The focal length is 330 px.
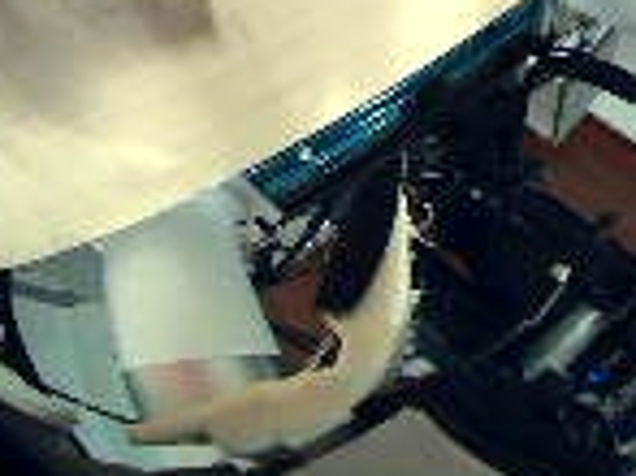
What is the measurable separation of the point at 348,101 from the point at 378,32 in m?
0.043

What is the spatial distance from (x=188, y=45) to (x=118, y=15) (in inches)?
1.12

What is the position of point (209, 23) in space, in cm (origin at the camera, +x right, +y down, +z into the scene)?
(-4.4, -7.0, 10.4)

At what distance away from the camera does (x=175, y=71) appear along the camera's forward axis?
11.9 centimetres

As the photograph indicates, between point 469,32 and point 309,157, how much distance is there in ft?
0.528

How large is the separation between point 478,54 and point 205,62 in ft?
0.833

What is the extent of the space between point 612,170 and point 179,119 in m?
1.854

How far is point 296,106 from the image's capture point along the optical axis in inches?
6.17

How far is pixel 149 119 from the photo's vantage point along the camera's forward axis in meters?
0.136

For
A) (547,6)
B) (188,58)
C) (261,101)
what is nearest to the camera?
(188,58)

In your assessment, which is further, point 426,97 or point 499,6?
point 426,97

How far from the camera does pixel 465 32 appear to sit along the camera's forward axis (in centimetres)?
15.6

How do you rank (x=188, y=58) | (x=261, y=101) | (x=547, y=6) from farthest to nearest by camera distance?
(x=547, y=6), (x=261, y=101), (x=188, y=58)

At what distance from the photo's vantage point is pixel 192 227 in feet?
0.742

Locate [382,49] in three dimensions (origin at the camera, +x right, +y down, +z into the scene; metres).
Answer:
(0.031, -0.088, 0.144)

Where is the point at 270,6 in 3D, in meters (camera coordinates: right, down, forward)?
(-0.022, -0.081, 0.104)

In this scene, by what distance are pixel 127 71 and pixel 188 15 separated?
0.034 meters

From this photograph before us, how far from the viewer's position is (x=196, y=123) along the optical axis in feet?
0.480

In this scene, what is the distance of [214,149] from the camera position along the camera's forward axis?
6.45 inches

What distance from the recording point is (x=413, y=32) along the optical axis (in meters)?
0.141

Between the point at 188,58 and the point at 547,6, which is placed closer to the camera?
the point at 188,58

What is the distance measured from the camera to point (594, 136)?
4.353ft

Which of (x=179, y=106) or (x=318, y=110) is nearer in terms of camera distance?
(x=179, y=106)
